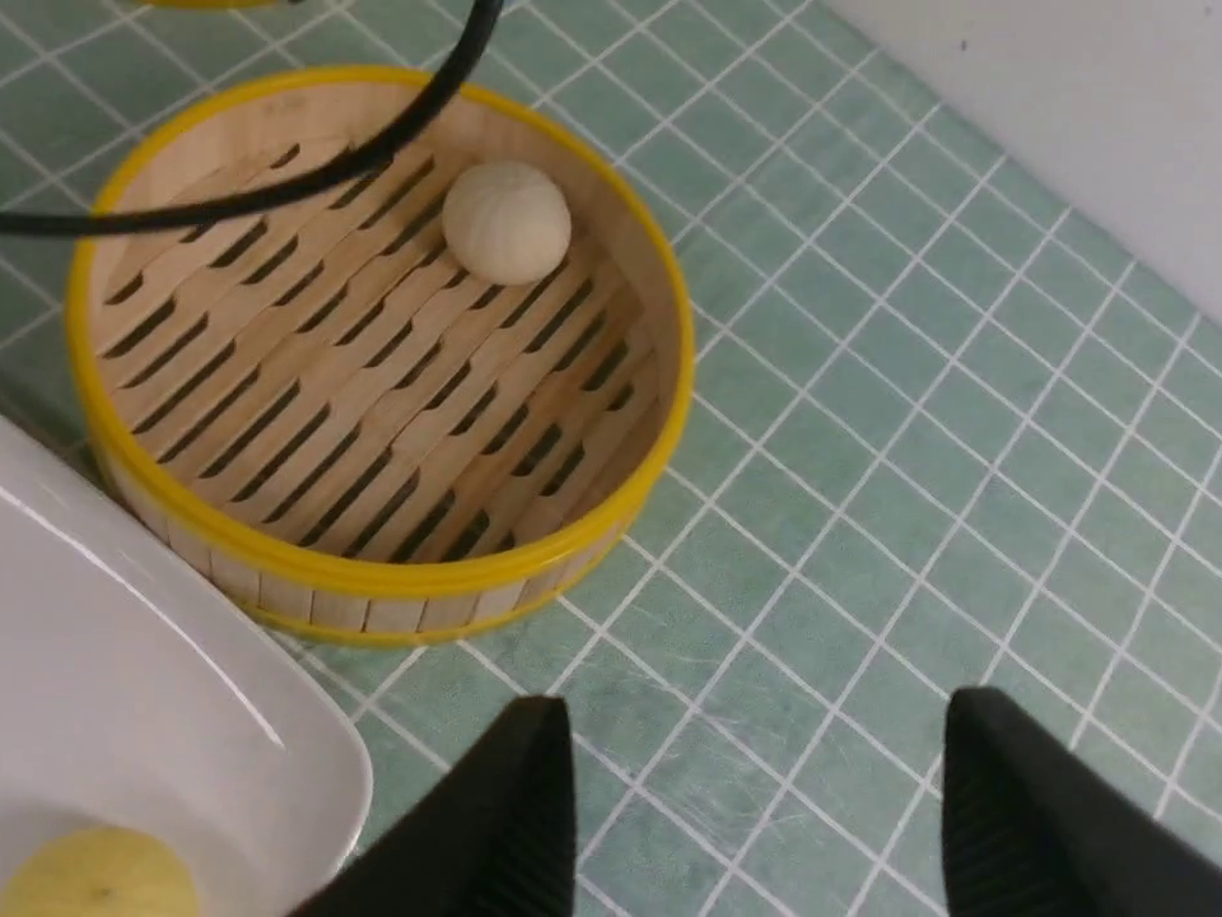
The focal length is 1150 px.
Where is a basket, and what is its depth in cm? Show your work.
Pixel: (387, 428)
Opposite edges: (124, 500), (680, 276)
Apparent size = sqrt((680 - 124)**2 + (500 - 276)**2) = 599 px
Physical size ~ 22.3 cm
Distance = focal length * physical size / apparent size = 1150 * 22.3 / 599 = 42.8 cm
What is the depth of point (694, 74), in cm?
62.6
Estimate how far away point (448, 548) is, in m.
0.437
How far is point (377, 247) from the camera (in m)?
0.483
